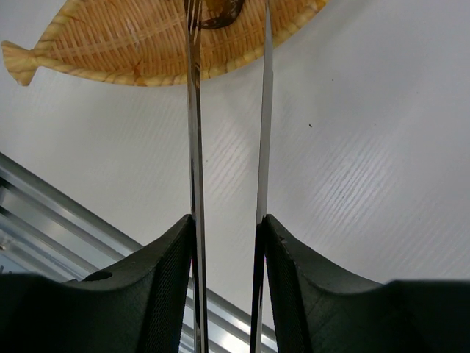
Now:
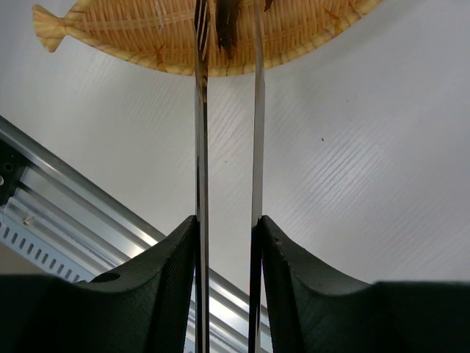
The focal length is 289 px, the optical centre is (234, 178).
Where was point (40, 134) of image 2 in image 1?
[14, 151]
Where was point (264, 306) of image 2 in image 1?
[265, 326]
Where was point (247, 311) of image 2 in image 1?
[246, 333]
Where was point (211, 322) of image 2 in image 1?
[208, 349]
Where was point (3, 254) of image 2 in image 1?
out of view
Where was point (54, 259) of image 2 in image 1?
hidden
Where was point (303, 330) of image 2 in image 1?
on the gripper
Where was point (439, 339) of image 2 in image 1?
on the gripper
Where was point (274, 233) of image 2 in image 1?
on the gripper
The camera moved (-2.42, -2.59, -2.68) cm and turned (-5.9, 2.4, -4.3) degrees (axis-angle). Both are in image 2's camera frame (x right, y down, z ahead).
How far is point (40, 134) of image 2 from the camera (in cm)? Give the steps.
Match in image 1: (14, 151)
Lens distortion: small
With the camera's turn undone = (14, 151) rotated by (5.9, -2.4, 4.3) degrees = (-6, 101)
Shift in x = -6 - 40 = -46 px
Pixels from centre = -6 - 234 = -240 px
Depth = (focal length * move right - pixels from centre * move ahead) / shift = (289 * (-2.42) - (-240) * (-2.68)) / (-46) = (-699.38 - 643.2) / (-46) = -1342.58 / (-46) = 29.2 cm
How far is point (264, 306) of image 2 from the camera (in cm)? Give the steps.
Match in image 1: (265, 326)
Lens distortion: small
With the camera's turn undone = (265, 326) rotated by (5.9, -2.4, 4.3) degrees = (242, 291)
Shift in x = 242 - 264 = -22 px
Pixels from centre = 242 - 234 = 8 px
Depth = (focal length * move right - pixels from centre * move ahead) / shift = (289 * (-2.42) - 8 * (-2.68)) / (-22) = (-699.38 - (-21.44)) / (-22) = -677.94 / (-22) = 30.8 cm
